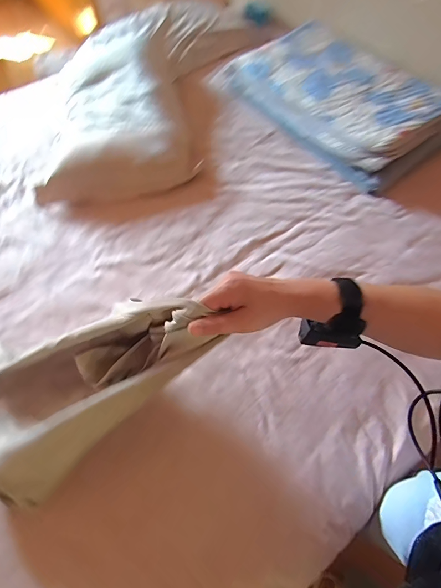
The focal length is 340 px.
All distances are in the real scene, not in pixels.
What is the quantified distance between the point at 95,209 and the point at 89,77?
0.52 metres

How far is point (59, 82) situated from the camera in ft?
3.96

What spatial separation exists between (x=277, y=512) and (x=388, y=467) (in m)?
0.24

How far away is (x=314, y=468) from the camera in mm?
709

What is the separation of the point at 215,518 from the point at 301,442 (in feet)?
0.74

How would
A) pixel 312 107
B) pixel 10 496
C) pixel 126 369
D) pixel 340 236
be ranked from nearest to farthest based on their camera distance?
pixel 126 369 < pixel 10 496 < pixel 340 236 < pixel 312 107

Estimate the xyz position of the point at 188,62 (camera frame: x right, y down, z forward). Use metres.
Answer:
(-0.128, -0.933, 1.335)

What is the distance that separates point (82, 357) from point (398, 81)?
1.23 metres

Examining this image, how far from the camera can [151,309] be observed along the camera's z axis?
401 mm

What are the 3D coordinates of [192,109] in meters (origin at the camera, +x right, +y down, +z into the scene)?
(-0.094, -0.619, 1.119)

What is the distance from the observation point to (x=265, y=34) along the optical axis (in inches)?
53.96

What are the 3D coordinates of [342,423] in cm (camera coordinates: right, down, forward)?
(25.7, 27.0, 74.2)

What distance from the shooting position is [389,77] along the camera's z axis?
1.07 meters

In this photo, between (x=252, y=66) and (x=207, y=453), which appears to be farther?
(x=252, y=66)

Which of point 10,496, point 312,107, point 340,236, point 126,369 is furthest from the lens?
point 312,107

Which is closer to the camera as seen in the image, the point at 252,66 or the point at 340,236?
the point at 340,236

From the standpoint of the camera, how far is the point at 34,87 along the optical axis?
1.24 metres

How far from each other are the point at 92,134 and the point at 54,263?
450mm

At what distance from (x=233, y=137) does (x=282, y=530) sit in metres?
1.11

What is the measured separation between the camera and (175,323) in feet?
1.20

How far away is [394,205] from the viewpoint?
993mm

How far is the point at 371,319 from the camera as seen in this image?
0.37 metres

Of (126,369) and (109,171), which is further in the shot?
(109,171)
